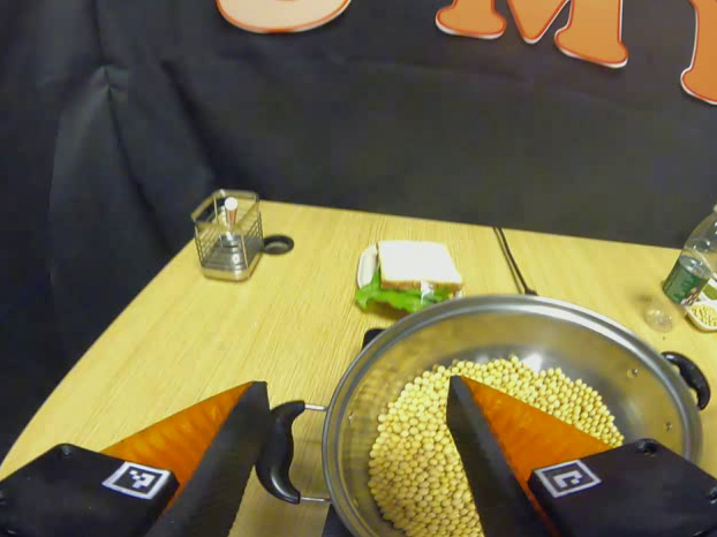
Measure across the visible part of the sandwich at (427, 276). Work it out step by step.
Real size ≈ 12.3 cm
Edges: (370, 276), (461, 276)
Apparent size = 461 - 370 = 91 px
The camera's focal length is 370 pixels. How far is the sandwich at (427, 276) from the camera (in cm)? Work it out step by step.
Depth = focal length · real size / apparent size = 370 · 12.3 / 91 = 50.0 cm
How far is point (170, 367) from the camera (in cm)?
34.1
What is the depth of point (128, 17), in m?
0.545
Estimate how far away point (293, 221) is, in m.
0.676
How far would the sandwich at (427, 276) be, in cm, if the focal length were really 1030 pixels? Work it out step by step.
Depth = focal length · real size / apparent size = 1030 · 12.3 / 91 = 139.2 cm
